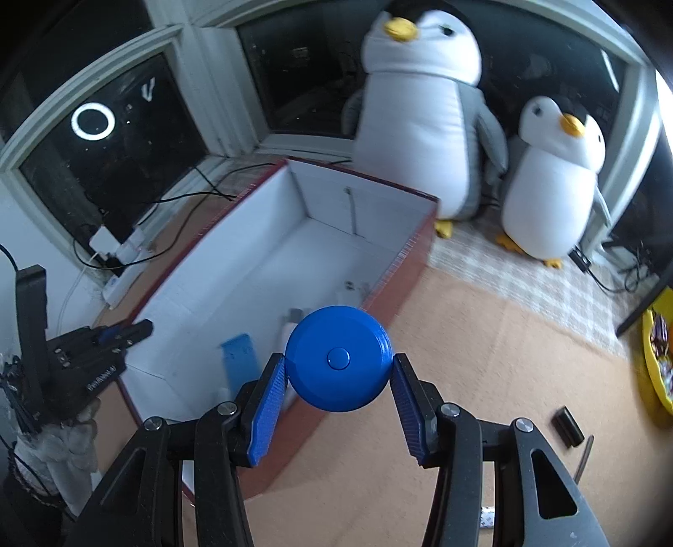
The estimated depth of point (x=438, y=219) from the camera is 32 cm.
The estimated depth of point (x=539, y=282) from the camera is 26 cm.
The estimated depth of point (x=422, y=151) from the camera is 23 cm.
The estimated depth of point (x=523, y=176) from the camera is 21 cm.
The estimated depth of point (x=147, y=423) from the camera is 6 cm.
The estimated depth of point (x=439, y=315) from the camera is 26 cm.
